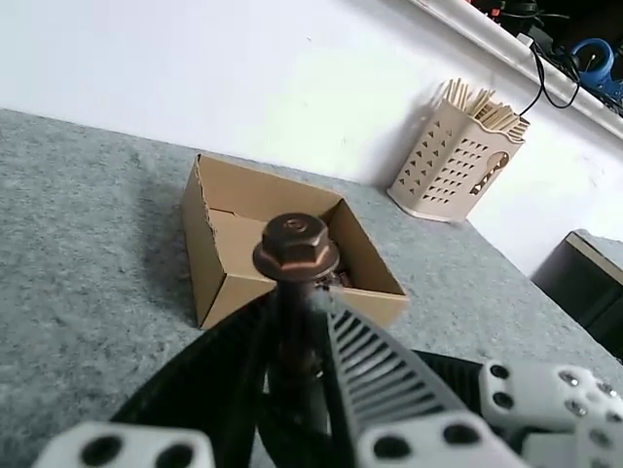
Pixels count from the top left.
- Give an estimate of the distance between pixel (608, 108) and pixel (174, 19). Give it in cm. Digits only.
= 80.2
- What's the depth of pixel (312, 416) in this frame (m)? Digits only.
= 0.130
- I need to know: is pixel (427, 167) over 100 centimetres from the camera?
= no
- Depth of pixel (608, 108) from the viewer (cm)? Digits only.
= 82.7
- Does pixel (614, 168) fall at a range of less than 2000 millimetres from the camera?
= yes
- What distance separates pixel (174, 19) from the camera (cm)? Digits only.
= 42.1
